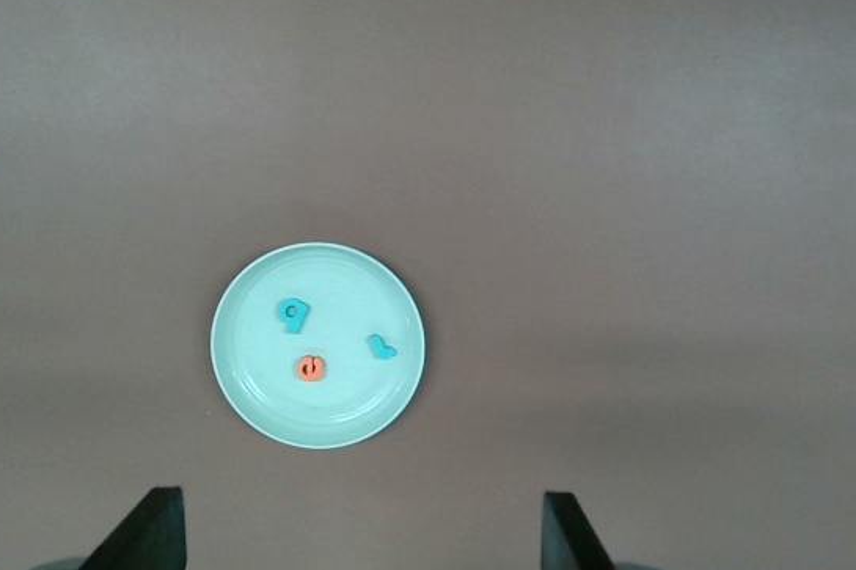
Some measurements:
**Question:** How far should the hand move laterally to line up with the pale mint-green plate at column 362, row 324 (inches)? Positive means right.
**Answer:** -1.2

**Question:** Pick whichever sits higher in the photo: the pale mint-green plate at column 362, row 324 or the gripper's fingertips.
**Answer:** the pale mint-green plate at column 362, row 324

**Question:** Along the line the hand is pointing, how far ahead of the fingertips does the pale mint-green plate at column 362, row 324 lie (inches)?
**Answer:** 16.5

